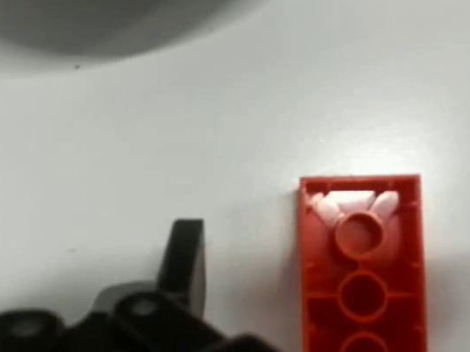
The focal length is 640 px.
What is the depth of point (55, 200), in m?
0.204
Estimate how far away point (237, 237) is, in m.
0.198
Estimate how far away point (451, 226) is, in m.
0.193
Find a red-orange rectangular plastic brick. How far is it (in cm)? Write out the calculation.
Location: (358, 210)
Edges: (302, 286), (423, 280)
Span in the image = √((423 - 302)² + (286 - 280)²) = 121 px
True span ≈ 3.3 cm
Distance from the camera = focal length × true span / span in the image = 640 × 3.3 / 121 = 17.5 cm
